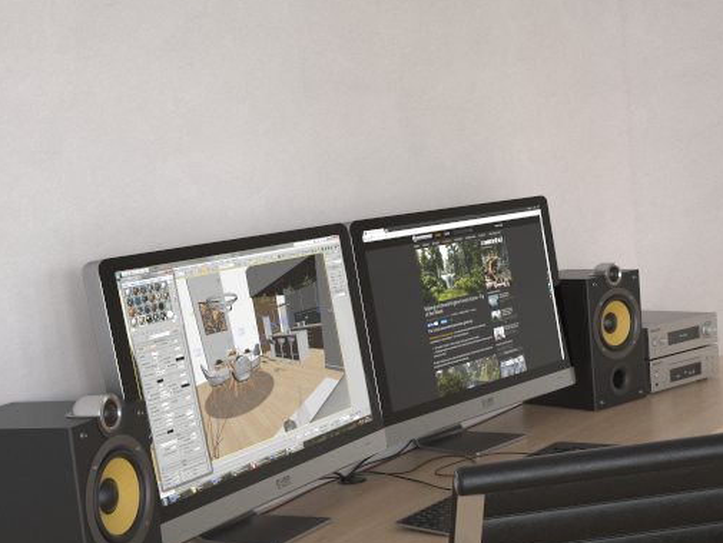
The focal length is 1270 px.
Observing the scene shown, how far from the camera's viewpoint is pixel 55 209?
2.07 metres

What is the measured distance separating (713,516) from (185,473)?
82 centimetres

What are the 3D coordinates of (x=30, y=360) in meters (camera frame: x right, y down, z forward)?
(-0.53, 0.14, 2.02)

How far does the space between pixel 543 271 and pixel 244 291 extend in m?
1.03

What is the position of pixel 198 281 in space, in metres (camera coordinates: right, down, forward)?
(-0.27, 0.02, 2.13)

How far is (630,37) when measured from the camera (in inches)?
149

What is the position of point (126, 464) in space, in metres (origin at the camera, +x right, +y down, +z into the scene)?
(-0.34, 0.28, 1.83)

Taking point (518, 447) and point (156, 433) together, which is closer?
point (156, 433)

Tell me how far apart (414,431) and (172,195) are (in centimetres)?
73

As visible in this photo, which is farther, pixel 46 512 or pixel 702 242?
pixel 702 242

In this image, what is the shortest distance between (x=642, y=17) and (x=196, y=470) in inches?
90.1

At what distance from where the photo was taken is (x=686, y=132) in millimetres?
3719

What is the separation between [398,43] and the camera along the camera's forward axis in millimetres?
2871

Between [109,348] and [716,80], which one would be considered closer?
[109,348]

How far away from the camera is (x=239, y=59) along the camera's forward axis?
96.3 inches

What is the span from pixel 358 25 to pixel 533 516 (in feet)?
4.52

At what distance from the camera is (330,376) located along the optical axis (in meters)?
2.41

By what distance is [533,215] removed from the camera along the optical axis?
3029 millimetres

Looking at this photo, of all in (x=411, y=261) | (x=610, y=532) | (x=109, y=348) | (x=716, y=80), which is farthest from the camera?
(x=716, y=80)

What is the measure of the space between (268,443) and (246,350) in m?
0.17

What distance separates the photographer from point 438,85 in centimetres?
300

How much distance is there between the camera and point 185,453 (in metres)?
2.03

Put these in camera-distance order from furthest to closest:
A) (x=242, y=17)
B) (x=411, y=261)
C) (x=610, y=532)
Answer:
(x=411, y=261) > (x=242, y=17) > (x=610, y=532)
